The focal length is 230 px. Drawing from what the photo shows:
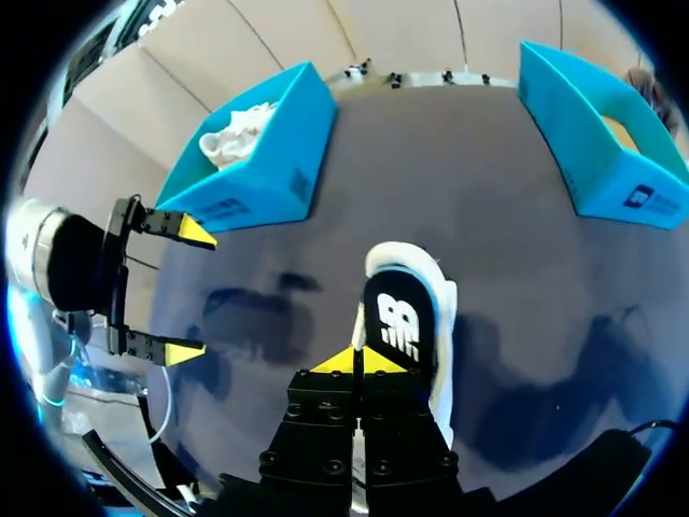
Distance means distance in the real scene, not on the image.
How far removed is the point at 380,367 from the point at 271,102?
556 mm

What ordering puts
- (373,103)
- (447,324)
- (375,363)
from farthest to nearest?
(373,103) > (447,324) > (375,363)

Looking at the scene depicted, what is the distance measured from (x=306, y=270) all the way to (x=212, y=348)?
0.803ft

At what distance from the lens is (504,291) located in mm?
219

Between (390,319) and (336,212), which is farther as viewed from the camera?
(336,212)

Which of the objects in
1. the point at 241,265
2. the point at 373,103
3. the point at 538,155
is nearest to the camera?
the point at 538,155

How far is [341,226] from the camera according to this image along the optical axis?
0.314 meters

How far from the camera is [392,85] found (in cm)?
154.8

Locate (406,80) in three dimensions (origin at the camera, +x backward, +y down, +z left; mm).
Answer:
(-1567, -1727, -436)

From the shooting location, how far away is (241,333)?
31.9 centimetres

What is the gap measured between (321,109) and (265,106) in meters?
0.119

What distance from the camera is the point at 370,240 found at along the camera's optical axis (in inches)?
11.53

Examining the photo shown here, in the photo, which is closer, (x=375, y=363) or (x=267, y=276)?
(x=375, y=363)

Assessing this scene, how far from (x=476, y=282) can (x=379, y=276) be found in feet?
0.462

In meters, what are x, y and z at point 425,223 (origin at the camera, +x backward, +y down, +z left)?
(-0.275, -0.052, -0.083)

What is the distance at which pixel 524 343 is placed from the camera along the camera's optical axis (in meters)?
0.192

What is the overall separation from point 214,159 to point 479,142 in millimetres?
544

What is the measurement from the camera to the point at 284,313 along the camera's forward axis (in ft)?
0.993

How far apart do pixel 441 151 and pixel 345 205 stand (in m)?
0.173

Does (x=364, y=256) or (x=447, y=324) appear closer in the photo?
(x=447, y=324)

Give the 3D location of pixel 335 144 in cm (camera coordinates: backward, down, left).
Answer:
(-37.8, -22.3, 4.5)

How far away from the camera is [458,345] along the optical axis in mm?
220

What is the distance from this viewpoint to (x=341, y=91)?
178.6cm
